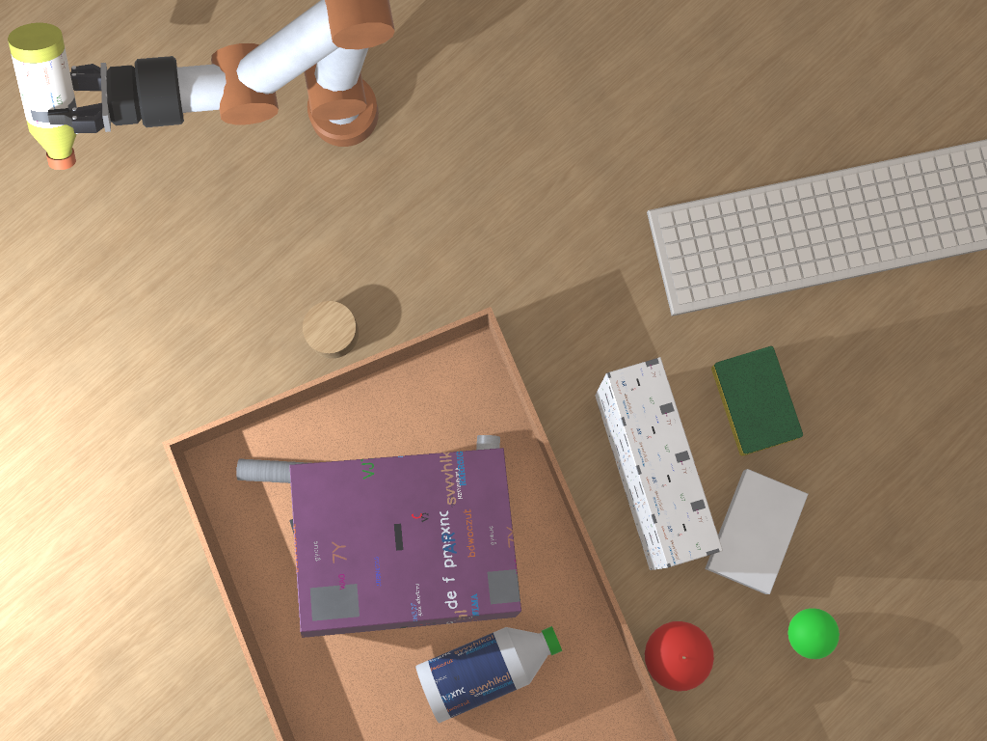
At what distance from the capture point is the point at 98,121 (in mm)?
1470

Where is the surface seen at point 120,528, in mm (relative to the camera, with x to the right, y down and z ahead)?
(-435, 184, 1630)

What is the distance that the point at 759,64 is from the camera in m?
1.717

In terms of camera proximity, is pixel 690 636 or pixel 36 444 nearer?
pixel 690 636

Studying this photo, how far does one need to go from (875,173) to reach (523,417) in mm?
514

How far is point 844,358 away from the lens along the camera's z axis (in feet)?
5.445

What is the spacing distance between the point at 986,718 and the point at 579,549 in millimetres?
500

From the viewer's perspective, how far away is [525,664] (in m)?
1.540

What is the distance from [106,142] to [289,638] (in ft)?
2.093

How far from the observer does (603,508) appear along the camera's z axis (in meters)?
1.632

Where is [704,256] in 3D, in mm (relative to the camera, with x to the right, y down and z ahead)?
(250, -136, 1662)

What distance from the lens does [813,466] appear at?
1640 mm

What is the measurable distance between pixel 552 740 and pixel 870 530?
0.441 metres

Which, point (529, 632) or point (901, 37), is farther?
point (901, 37)

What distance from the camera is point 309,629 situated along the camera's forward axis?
146.2 centimetres

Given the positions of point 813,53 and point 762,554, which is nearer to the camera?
point 762,554

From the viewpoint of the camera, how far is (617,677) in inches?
62.97
